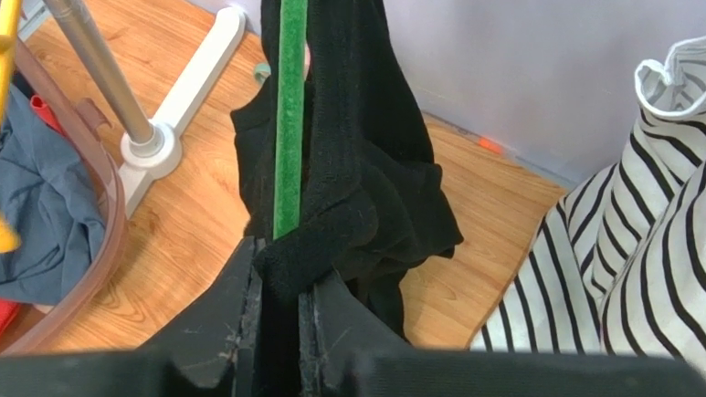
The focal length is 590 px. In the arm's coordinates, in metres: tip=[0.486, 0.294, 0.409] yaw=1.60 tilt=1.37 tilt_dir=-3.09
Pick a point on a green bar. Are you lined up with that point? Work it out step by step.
Green bar: at (289, 150)
Spot straight below the gripper: (285, 253)
Error right in the image ≈ 0.004 m
Error up in the image ≈ 0.006 m
Image right, in the arm's axes = (cos(yaw), sin(yaw)) = (cos(1.60), sin(1.60)) = (-0.029, 1.000)
Image up, in the arm's axes = (-sin(yaw), cos(yaw)) = (-1.000, -0.029)
Move = error right · image right + error up · image up = 0.004 · (-0.029, 1.000) + 0.006 · (-1.000, -0.029) = (-0.006, 0.004) m
New position = tip + move = (0.486, 0.294) + (-0.006, 0.004) = (0.480, 0.298) m
Distance to move = √((-0.006)² + 0.004²) = 0.007 m
Lined up (within 0.02 m)? 0.007 < 0.02, so yes
